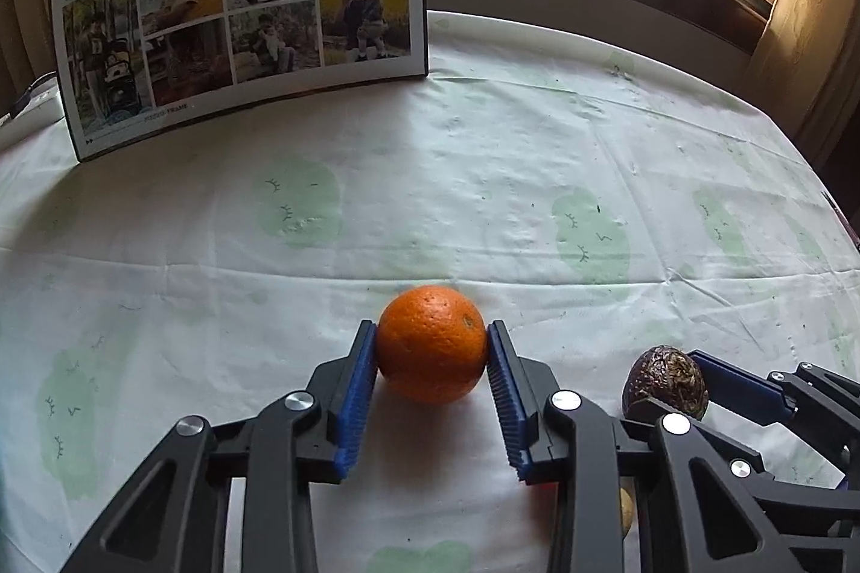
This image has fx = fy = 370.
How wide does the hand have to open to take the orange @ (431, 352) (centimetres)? 3.5 cm.
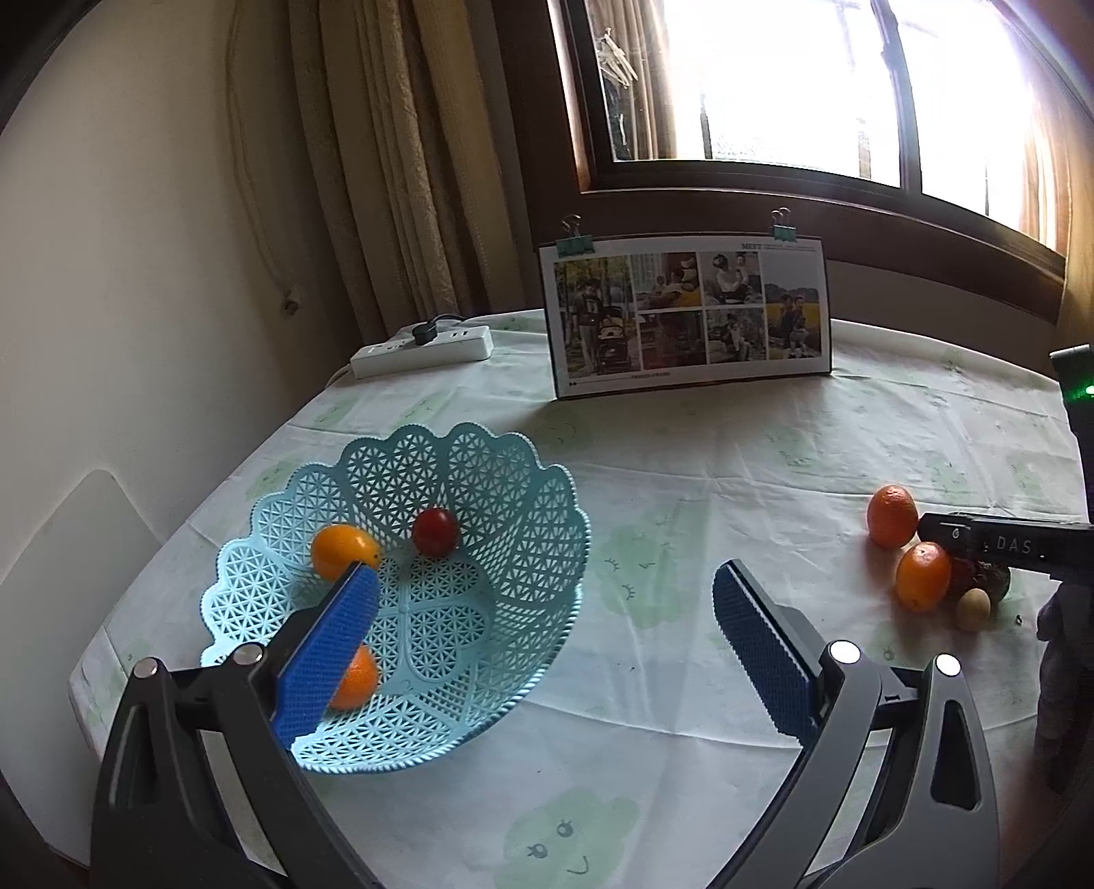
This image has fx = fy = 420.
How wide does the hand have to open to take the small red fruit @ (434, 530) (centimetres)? 3.0 cm.
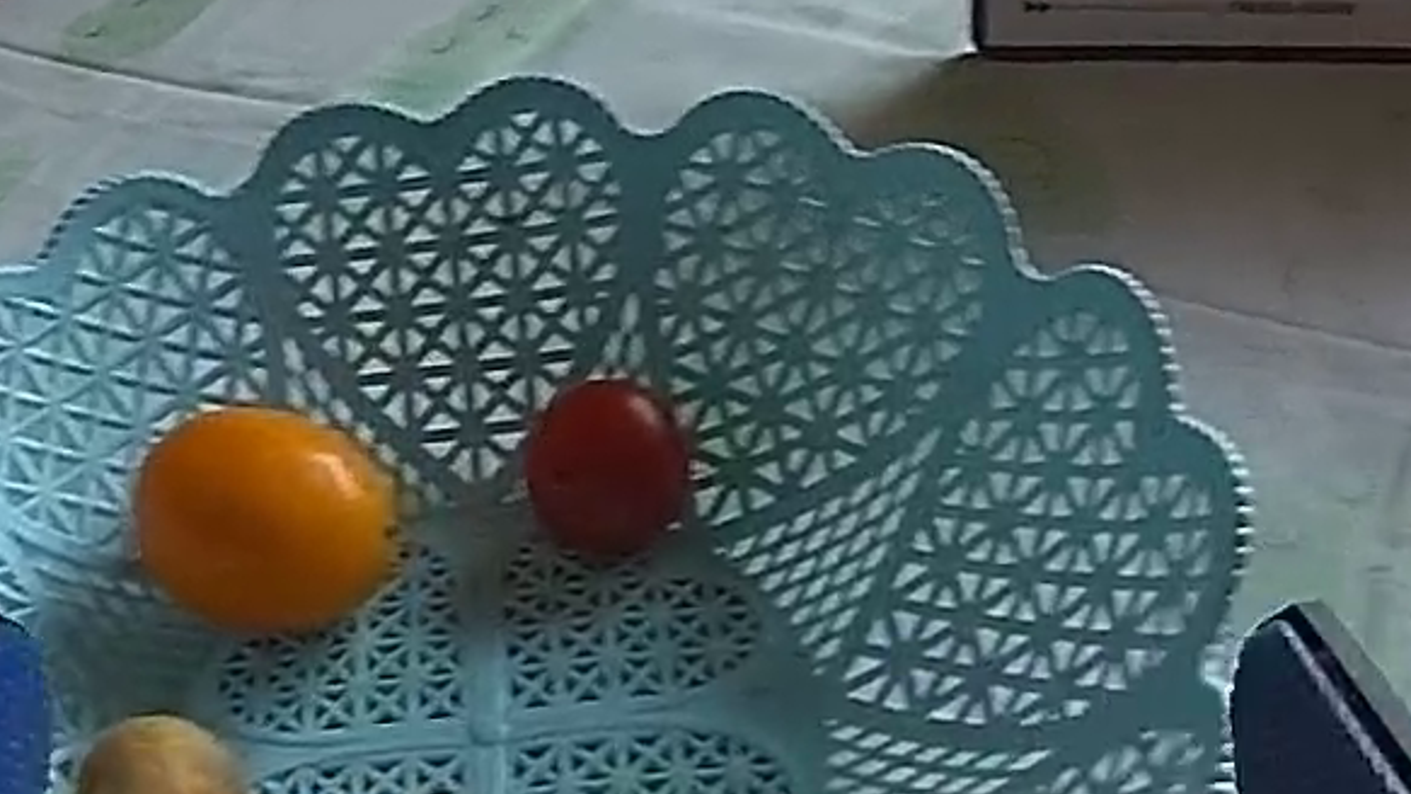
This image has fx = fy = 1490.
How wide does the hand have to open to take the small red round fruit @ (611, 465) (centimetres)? 2.9 cm.
